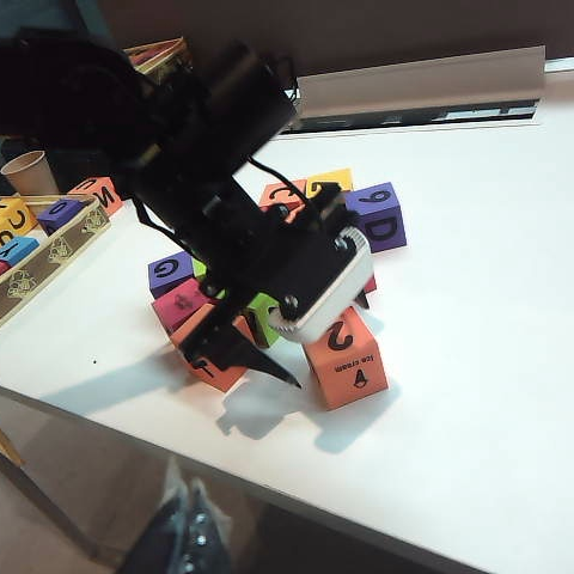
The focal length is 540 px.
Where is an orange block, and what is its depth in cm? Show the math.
Pixel: (346, 361)
Edge pixels: (313, 370), (376, 344)
Size in pixels = sqrt((376 - 313)^2 + (370 - 344)^2) = 68 px
Real size: about 5.0 cm
Depth = focal length * real size / size in pixels = 540 * 5.0 / 68 = 39.7 cm
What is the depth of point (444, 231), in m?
0.560
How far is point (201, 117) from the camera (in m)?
0.323
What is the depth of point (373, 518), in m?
0.356
